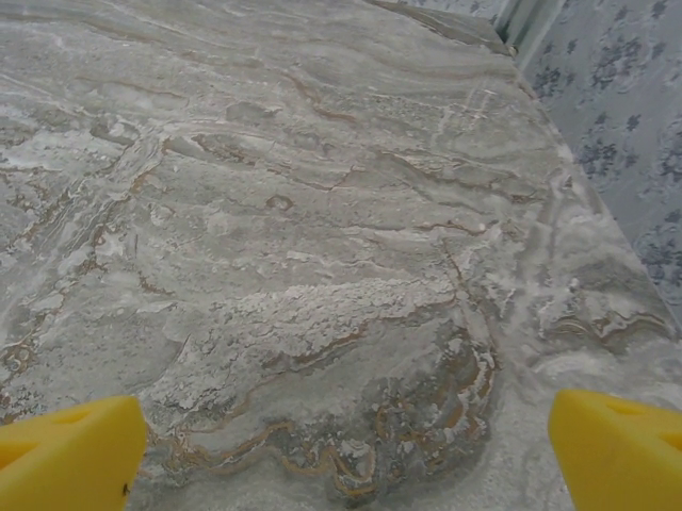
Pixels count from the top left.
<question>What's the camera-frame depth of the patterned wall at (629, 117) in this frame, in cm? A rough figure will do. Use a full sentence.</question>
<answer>From the lens, the patterned wall at (629, 117) is about 35 centimeters away.</answer>
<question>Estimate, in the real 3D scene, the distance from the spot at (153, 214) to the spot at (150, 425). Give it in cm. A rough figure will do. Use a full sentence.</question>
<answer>The 3D distance between the spot at (153, 214) and the spot at (150, 425) comes to 10 centimeters.</answer>
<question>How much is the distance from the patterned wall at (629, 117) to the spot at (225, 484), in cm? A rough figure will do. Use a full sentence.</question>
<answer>The spot at (225, 484) lies at a distance from the patterned wall at (629, 117) of about 41 centimeters.</answer>
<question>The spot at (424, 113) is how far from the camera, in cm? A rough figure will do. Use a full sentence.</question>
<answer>The distance from the camera to the spot at (424, 113) is 31 centimeters.</answer>
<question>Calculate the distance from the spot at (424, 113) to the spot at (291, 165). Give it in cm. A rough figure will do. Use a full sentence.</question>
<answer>Measured in 3D, the distance from the spot at (424, 113) to the spot at (291, 165) is 12 centimeters.</answer>
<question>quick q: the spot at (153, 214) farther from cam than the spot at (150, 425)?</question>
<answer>Yes</answer>
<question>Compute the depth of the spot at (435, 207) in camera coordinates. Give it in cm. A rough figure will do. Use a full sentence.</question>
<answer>The spot at (435, 207) appears at a camera distance of 26 centimeters.</answer>
